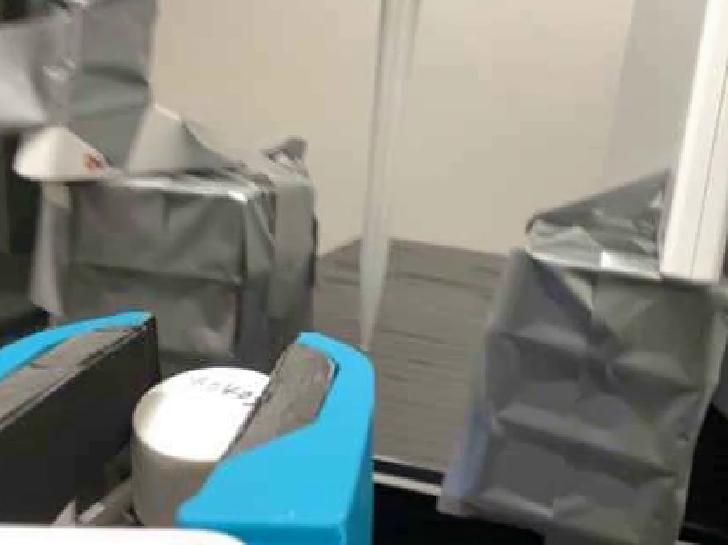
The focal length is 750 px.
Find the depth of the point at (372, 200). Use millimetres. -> Approx. 302 millimetres.
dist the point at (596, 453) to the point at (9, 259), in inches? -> Approx. 16.6 inches.
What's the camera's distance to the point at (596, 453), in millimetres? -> Approx. 289 millimetres.
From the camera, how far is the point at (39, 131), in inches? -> Approx. 13.5 inches.
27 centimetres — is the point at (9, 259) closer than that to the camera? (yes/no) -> No.
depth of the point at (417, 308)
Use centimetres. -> Approx. 60.8 centimetres.
